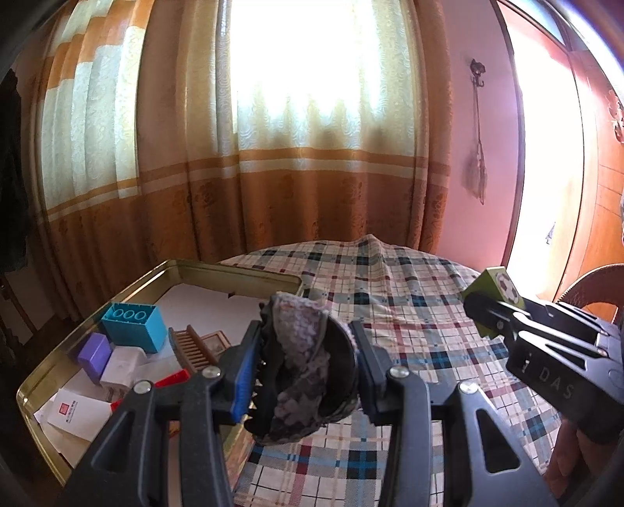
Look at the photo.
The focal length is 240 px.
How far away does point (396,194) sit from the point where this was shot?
644 millimetres
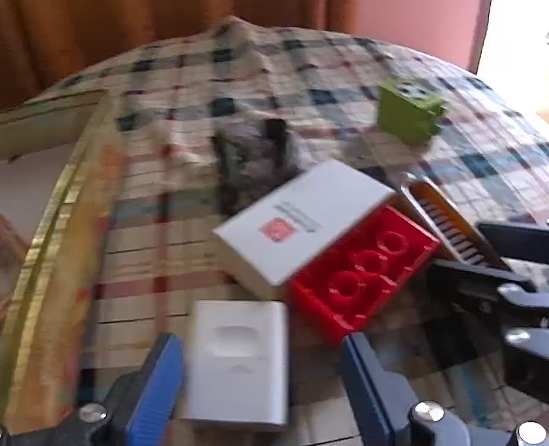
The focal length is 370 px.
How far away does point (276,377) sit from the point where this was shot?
116 millimetres
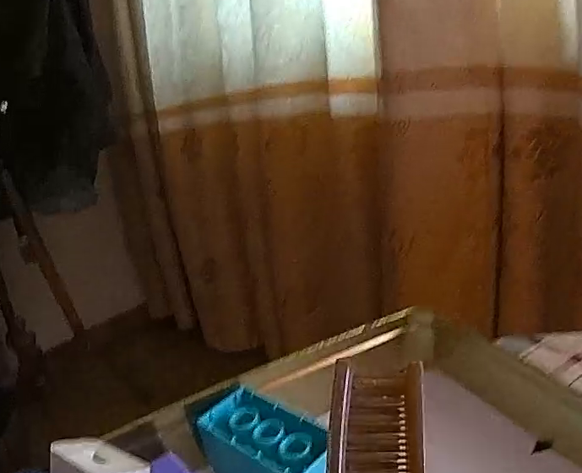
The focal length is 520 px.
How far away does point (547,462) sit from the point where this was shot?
208 millimetres
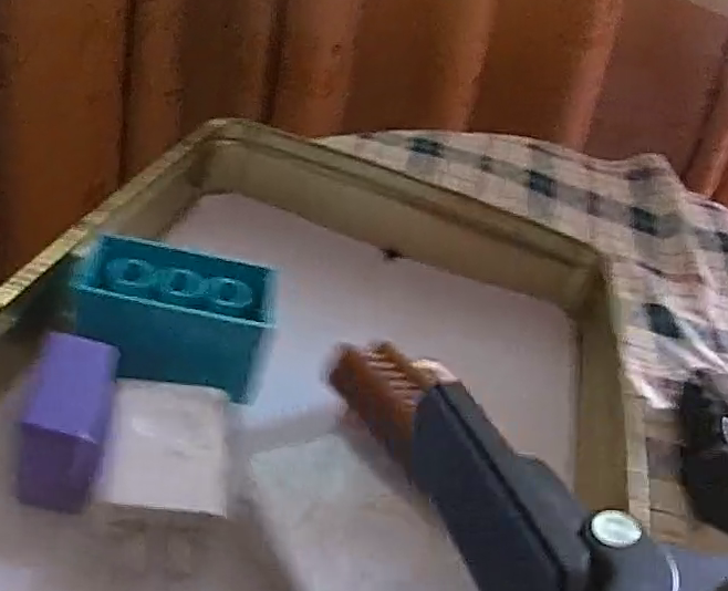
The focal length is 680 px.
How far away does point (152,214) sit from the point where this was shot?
268 millimetres
